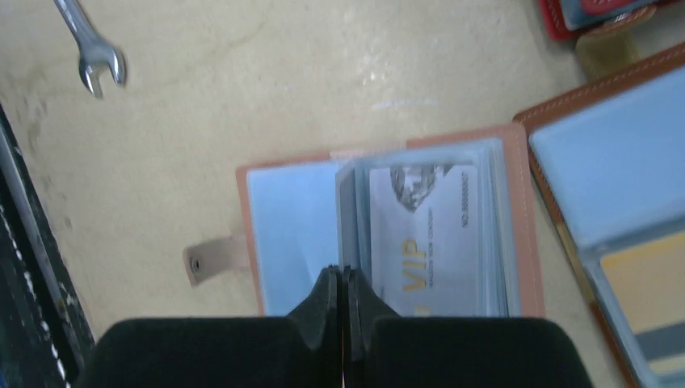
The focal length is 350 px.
Prompt: Compute the depth of the point at <112, 121> in camera coordinates.
Response: roughly 241mm

Prompt: Compute the depth of the point at <36, 173> in camera coordinates.
Response: roughly 262mm

Prompt: Compute the depth of the point at <27, 297> in camera coordinates.
Response: roughly 267mm

